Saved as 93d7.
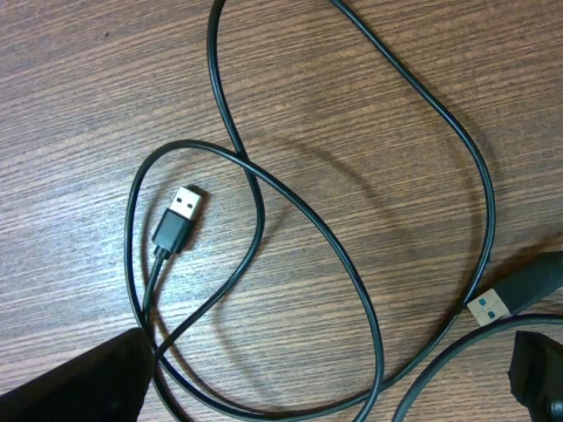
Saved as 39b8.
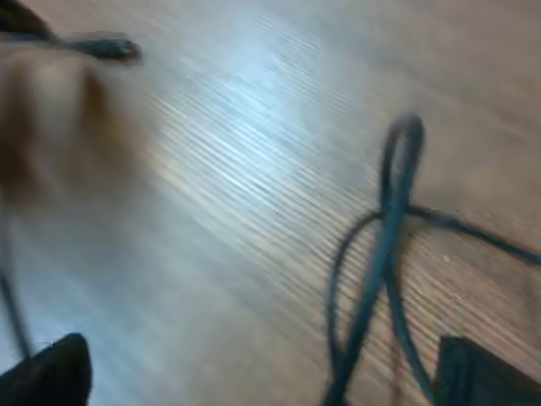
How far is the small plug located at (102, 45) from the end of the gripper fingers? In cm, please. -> 21.0
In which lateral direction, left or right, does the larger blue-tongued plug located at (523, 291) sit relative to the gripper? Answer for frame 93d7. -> right
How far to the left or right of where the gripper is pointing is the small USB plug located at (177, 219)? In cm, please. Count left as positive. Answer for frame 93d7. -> 7.6
